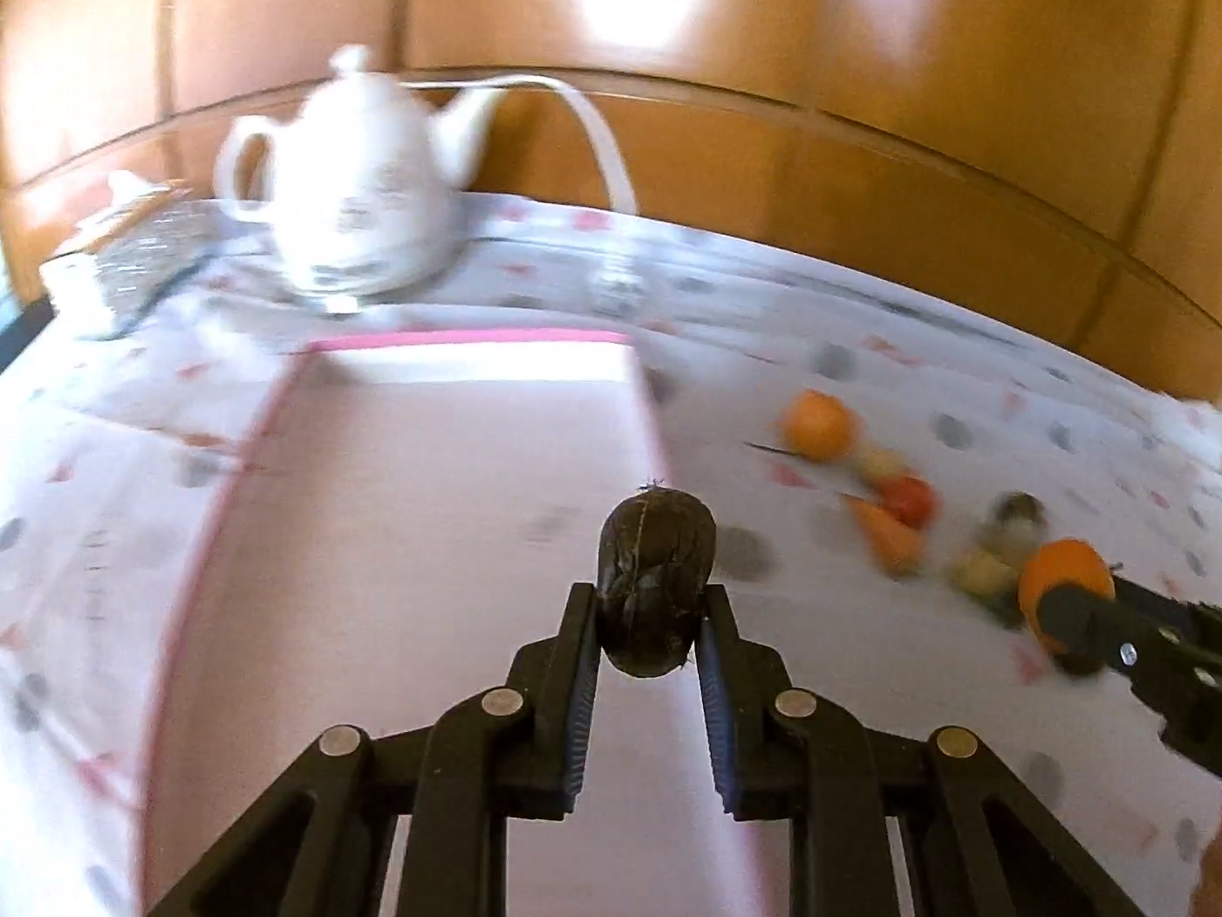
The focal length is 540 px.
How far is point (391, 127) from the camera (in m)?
0.285
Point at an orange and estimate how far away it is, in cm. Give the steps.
Position in the image: (815, 426)
Edge pixels: (804, 457), (834, 398)
Apparent size = sqrt((834 - 804)**2 + (457 - 398)**2) = 66 px
True size ~ 3.6 cm
Distance from the camera = focal length * true size / apparent size = 540 * 3.6 / 66 = 29.5 cm
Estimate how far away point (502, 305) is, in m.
0.360
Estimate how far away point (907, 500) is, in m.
0.251
